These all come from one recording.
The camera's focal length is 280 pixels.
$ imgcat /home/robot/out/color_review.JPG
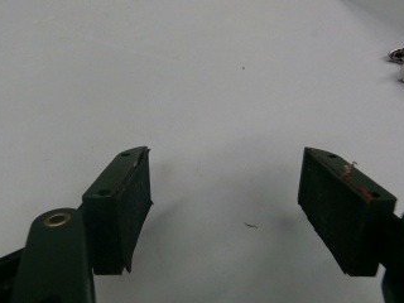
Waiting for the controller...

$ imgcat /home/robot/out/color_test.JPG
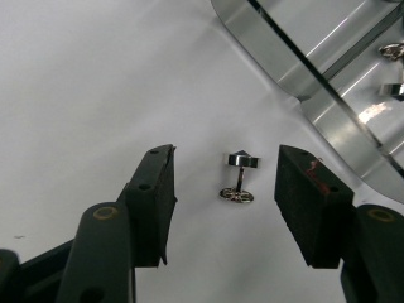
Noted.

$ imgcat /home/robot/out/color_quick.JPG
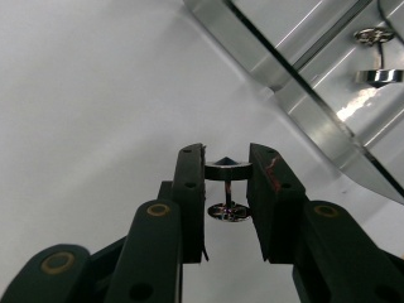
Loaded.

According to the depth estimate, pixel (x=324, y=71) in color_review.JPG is sixteen centimetres from the camera.
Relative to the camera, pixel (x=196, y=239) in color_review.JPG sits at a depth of eleven centimetres.
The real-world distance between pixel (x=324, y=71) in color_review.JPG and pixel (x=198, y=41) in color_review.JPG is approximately eight centimetres.
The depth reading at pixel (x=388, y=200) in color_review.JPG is six centimetres.
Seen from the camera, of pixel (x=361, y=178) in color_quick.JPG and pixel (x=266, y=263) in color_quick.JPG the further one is pixel (x=266, y=263) in color_quick.JPG.
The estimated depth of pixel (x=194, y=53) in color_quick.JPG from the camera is thirteen centimetres.
